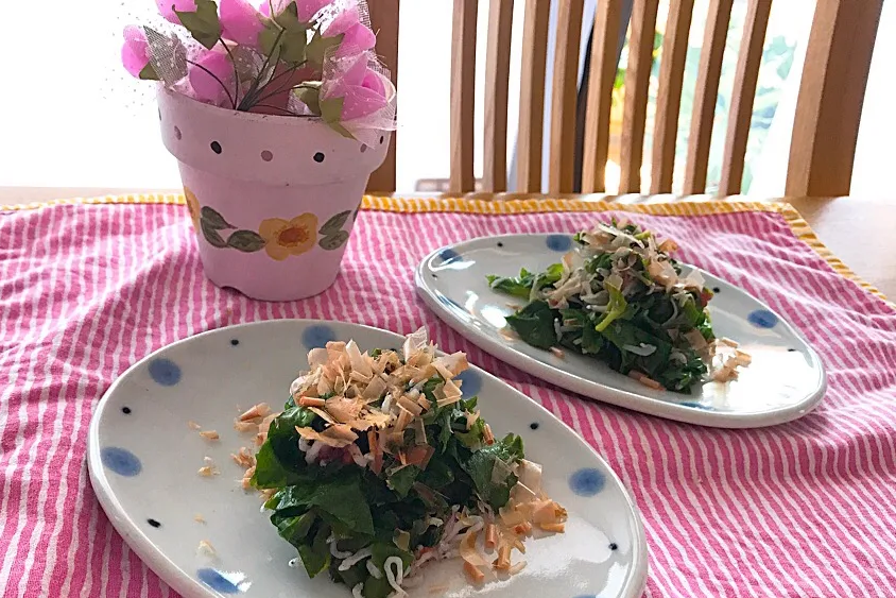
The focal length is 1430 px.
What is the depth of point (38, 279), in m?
0.710
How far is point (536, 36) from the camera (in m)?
0.912
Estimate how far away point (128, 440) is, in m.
0.579
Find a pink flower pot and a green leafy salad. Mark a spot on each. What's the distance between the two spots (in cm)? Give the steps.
Pink flower pot: at (268, 194), depth: about 66.7 cm
Green leafy salad: at (395, 472), depth: about 53.6 cm
Difference in the image plane: about 13.4 cm
Depth difference = 66.7 - 53.6 = 13.1 cm
Total distance = sqrt(difference in the image plane^2 + depth difference^2) = sqrt(13.4^2 + 13.1^2) = 18.7 cm
